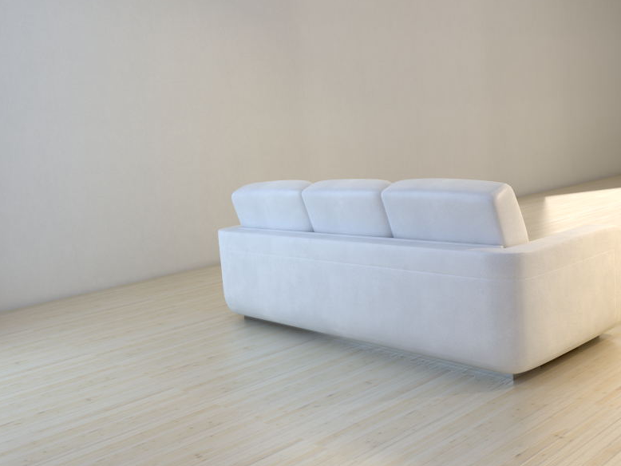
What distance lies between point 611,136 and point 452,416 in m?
10.2

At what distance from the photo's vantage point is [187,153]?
622 centimetres

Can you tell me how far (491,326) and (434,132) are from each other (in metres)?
5.84

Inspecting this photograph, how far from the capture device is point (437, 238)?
3256mm

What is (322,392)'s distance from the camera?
3079 millimetres

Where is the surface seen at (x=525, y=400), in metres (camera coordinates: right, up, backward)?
(0.85, -0.66, -2.82)

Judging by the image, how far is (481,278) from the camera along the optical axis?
2.95 meters

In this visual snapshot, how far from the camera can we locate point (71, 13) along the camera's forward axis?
5441 millimetres

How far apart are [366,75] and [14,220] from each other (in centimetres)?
407

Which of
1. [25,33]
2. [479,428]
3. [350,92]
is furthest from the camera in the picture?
[350,92]

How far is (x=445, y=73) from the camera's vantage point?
8613 mm

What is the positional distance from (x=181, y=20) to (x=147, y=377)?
368 centimetres

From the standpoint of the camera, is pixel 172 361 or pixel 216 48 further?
pixel 216 48

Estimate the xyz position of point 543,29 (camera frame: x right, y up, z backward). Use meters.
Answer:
(3.33, 2.91, -10.08)

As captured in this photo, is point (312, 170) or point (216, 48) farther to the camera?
point (312, 170)

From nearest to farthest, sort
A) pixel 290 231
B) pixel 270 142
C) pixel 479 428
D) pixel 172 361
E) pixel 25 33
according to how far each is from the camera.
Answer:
1. pixel 479 428
2. pixel 172 361
3. pixel 290 231
4. pixel 25 33
5. pixel 270 142

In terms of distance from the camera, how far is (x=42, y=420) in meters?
3.02

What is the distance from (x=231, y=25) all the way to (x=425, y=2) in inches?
114

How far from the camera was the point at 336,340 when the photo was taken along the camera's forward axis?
150 inches

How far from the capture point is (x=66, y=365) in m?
3.77

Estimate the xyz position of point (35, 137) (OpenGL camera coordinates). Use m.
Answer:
(-2.08, 0.72, -5.30)

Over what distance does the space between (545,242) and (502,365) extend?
1.79 feet
